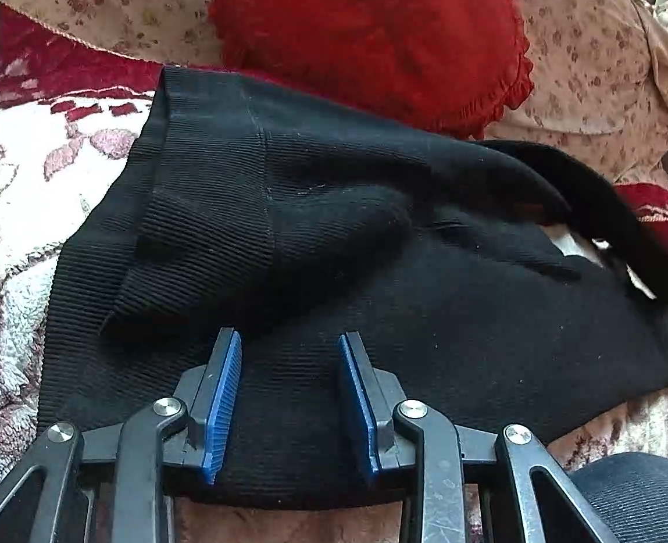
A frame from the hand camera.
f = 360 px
[request] Checking: how far is pixel 314,47 from my camera right now?
[reply] About 0.321m.
[request] Distance between pixel 458,383 and pixel 122,382 please
[reply] My estimate is 0.127m.
[request] Which one's nearer, pixel 349,335 or pixel 458,383?
[reply] Closer: pixel 349,335
[request] the depth at pixel 201,535?
[reply] Somewhere near 0.091m.
[request] Measure the straight-line distance from pixel 201,535 to pixel 314,47.
[reply] Looks like 0.398m.
[request] Which one's further back, pixel 113,49 or pixel 110,447?
[reply] The more distant is pixel 113,49.
[request] What is the depth value of pixel 122,382?
[reply] Depth: 0.098m.
